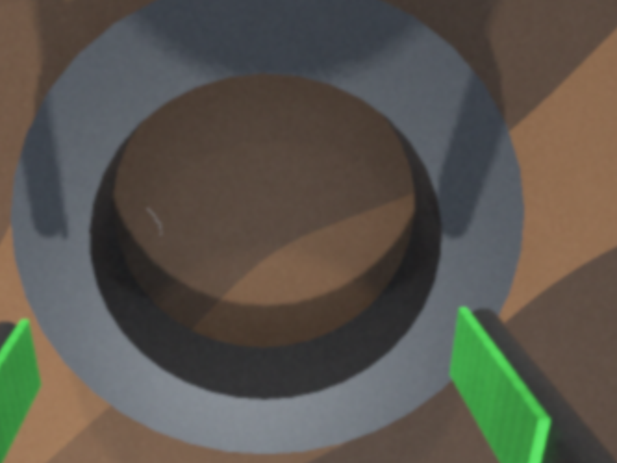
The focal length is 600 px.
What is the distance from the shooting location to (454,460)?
0.606 ft

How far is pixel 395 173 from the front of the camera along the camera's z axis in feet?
0.494

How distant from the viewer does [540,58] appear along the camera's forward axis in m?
0.144

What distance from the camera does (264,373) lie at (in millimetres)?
153

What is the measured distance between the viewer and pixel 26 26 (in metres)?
0.131

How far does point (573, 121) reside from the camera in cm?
15.0

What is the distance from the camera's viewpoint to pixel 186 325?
161 mm
